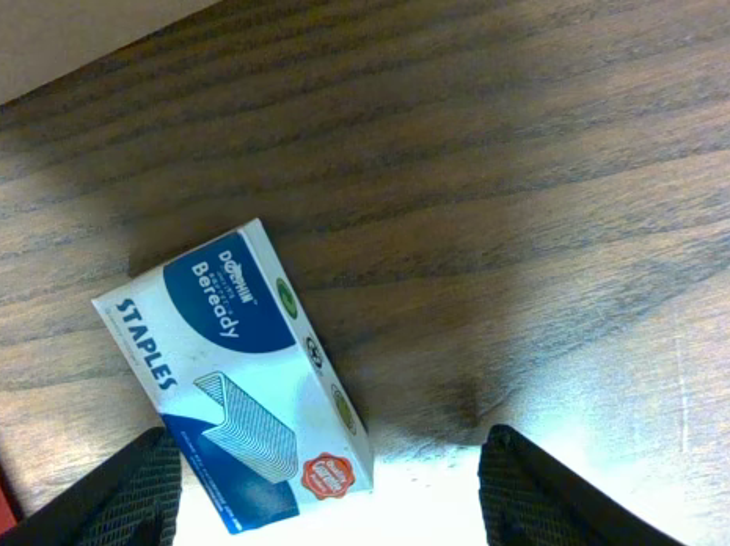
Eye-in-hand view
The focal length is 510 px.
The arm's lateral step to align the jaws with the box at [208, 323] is 0.019 meters left.
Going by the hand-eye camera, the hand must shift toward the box up.
